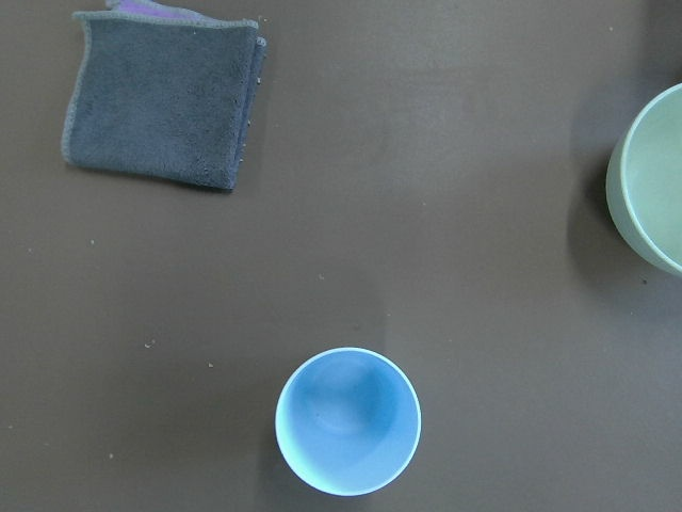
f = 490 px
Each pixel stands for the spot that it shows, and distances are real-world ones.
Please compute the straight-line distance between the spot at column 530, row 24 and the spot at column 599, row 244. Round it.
7 inches
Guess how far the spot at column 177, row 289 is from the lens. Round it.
14 inches
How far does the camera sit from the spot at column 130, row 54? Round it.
14 inches
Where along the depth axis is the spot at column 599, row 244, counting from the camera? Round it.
14 inches
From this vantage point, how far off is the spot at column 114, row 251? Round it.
14 inches
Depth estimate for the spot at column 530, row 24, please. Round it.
15 inches
